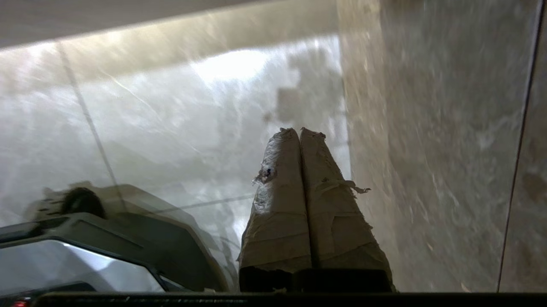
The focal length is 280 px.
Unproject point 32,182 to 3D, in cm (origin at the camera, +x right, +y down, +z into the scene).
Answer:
(-58.5, 6.9, 65.6)

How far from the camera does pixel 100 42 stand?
1.822ft

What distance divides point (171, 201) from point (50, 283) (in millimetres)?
283

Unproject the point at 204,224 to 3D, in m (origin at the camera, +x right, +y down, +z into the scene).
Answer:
(-0.180, 0.184, 0.721)

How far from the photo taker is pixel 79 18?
0.992 ft

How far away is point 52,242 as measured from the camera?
16.84 inches

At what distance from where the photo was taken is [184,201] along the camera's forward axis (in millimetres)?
693

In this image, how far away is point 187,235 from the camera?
26.65 inches

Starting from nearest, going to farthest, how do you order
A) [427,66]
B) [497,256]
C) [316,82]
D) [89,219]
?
1. [497,256]
2. [427,66]
3. [89,219]
4. [316,82]

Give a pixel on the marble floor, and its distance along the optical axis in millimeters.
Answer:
(171, 127), 624 millimeters

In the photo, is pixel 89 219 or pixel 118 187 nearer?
pixel 89 219

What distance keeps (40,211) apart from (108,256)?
36.7 cm

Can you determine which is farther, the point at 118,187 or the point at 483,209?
the point at 118,187

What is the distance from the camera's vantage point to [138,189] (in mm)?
676

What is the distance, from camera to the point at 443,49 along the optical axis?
0.253m

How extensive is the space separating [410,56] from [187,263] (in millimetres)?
570

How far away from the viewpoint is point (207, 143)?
64.0 centimetres

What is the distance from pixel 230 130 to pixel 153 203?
280 mm
